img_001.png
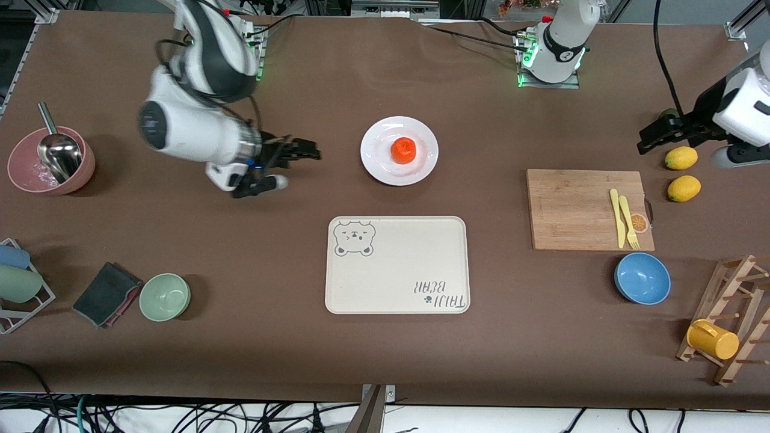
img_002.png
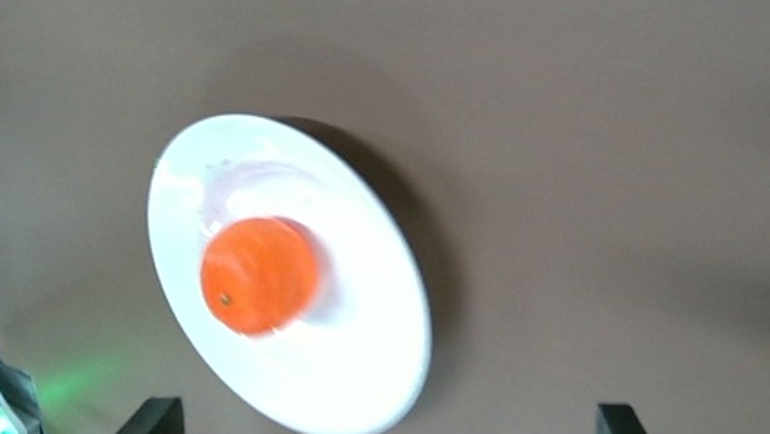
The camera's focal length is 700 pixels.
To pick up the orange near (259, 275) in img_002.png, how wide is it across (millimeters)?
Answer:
75 mm
